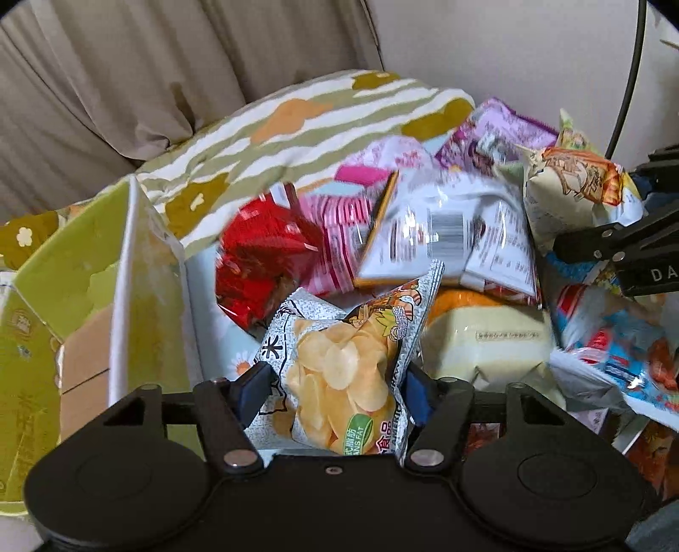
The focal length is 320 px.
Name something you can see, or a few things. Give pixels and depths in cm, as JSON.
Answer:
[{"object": "silver crisp bag", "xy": [340, 365], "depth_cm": 12.7}]

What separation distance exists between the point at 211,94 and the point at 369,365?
1365 mm

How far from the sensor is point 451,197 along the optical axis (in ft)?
0.58

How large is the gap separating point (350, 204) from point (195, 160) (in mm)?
904

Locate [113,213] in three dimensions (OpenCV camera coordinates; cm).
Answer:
(-25.1, -9.4, 28.8)

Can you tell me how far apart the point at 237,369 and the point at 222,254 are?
9.7 centimetres

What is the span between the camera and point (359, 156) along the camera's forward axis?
0.30 meters

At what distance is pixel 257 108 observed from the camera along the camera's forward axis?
95.5 centimetres

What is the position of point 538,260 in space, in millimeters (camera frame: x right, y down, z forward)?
(126, -22, 166)

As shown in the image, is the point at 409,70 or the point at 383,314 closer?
the point at 383,314

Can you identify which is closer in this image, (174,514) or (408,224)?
(174,514)

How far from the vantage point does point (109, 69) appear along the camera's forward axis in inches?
28.76

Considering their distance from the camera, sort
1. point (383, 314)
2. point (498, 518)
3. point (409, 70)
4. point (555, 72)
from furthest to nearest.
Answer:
point (409, 70) → point (555, 72) → point (383, 314) → point (498, 518)

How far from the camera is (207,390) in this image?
0.310 ft

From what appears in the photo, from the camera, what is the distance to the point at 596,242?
0.12 meters

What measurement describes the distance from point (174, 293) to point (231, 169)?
2.086ft

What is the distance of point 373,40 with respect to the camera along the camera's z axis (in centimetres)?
109.0

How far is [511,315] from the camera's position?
168 mm
